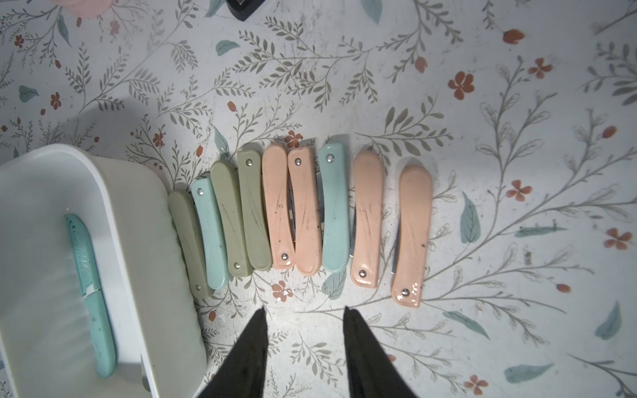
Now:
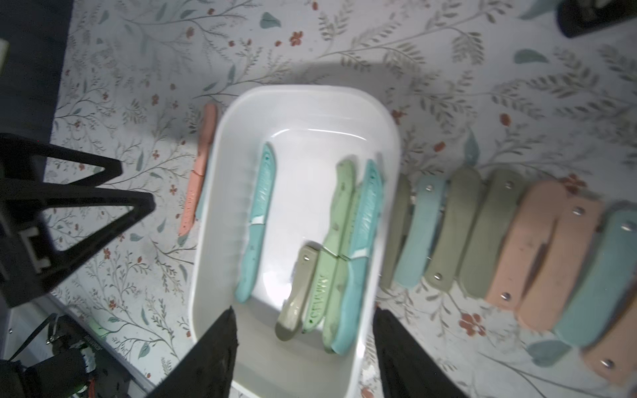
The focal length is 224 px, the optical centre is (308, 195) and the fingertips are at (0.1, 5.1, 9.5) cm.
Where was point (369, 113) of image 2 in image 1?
[74, 162]
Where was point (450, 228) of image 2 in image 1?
[226, 220]
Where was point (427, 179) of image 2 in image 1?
[196, 185]
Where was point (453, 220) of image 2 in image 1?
[225, 211]
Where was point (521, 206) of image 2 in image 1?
[262, 177]
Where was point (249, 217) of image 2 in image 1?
[81, 291]
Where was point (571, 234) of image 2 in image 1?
[301, 183]
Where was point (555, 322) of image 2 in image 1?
[319, 259]
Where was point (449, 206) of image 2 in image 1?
[218, 201]
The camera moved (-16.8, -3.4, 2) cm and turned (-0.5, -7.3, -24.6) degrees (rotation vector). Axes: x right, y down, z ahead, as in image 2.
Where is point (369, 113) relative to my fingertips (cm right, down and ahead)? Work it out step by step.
Match in image 1: (74, 162)
Lens distortion: small
Without the rotation = (74, 162) rotated by (0.5, 7.3, 24.6) degrees = (156, 84)
Disparity in x = 156 - 369 = -213 px
Pixels from centre = 156 - 308 = -152 px
Depth = (focal length * move right - pixels from centre * move ahead) / disparity = (224 * (-16.8) - (-152) * 2) / (-213) = (-3763.2 - (-304)) / (-213) = -3459.2 / (-213) = 16.2 cm
Right of the camera ~ 4.4 cm
Down from the camera ~ -5.5 cm
From the fingertips = (right, down, depth) - fingertips = (4.4, -5.5, 16.2) - (0.1, 5.1, 9.5) = (4.3, -10.6, 6.7) cm
If I closed now, would that point be between the fingertips? no
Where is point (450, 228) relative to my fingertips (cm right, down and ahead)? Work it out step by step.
Match in image 1: (226, 220)
Lens distortion: small
Without the rotation = (226, 220) rotated by (0.5, 7.3, 24.6) degrees = (254, 188)
Disparity in x = 254 - 450 = -196 px
Pixels from centre = 254 - 308 = -54 px
Depth = (focal length * move right - pixels from centre * move ahead) / disparity = (224 * (-16.8) - (-54) * 2) / (-196) = (-3763.2 - (-108)) / (-196) = -3655.2 / (-196) = 18.6 cm
Right of the camera ~ 11.9 cm
Down from the camera ~ 2.6 cm
From the fingertips = (right, down, depth) - fingertips = (11.9, 2.6, 18.6) - (0.1, 5.1, 9.5) = (11.8, -2.5, 9.1) cm
If I closed now, would that point be between the fingertips? no
